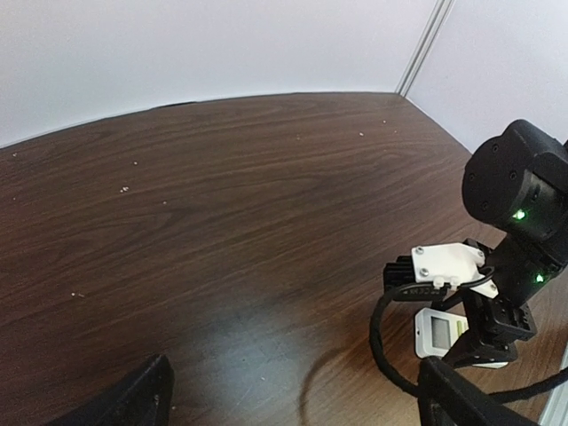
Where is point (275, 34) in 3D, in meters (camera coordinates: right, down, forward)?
(-0.030, -0.348, 0.480)

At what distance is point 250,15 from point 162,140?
268 mm

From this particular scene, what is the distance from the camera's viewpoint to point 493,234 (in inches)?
17.70

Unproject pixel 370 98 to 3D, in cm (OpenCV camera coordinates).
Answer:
(19.2, -29.9, 66.9)

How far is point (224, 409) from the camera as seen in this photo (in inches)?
7.99

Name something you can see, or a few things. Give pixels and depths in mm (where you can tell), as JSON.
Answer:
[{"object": "black cable", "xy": [375, 341]}, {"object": "remote control", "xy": [442, 332], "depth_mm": 279}]

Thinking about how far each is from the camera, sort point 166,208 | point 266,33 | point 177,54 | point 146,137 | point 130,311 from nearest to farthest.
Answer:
1. point 130,311
2. point 166,208
3. point 146,137
4. point 177,54
5. point 266,33

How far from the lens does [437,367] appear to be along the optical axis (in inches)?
3.17

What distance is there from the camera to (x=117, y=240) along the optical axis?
273 millimetres

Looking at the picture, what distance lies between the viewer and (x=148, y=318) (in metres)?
0.234

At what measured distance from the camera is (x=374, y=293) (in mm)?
312

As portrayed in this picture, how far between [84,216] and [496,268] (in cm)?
40.9

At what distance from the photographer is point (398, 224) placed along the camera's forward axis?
0.394 m

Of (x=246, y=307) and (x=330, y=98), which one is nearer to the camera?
(x=246, y=307)

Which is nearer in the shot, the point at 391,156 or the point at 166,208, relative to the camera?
the point at 166,208

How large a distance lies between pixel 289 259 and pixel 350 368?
0.420ft

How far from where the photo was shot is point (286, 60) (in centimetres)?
53.9

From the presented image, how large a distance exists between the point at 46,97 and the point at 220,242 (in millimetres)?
366
